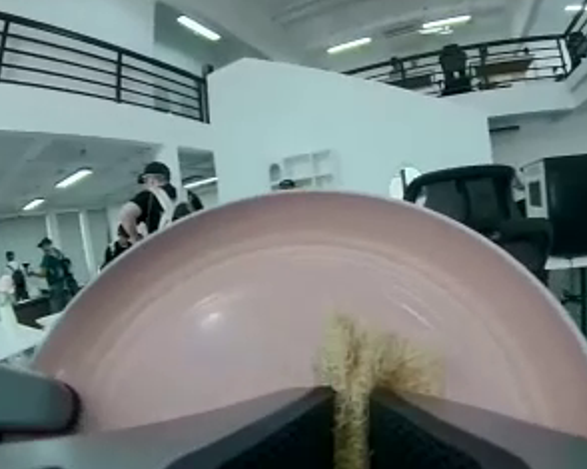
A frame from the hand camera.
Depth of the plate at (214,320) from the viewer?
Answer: 15.0 centimeters
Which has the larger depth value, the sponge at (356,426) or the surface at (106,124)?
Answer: the surface at (106,124)
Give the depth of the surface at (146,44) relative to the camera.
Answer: 375.6 centimeters
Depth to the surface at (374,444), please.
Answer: 9.4 centimeters
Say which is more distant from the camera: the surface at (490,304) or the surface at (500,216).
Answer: the surface at (500,216)
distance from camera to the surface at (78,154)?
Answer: 352.6 centimeters
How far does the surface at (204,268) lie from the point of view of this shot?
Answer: 15.7 centimeters
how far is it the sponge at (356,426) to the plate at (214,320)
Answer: 8.6 centimeters
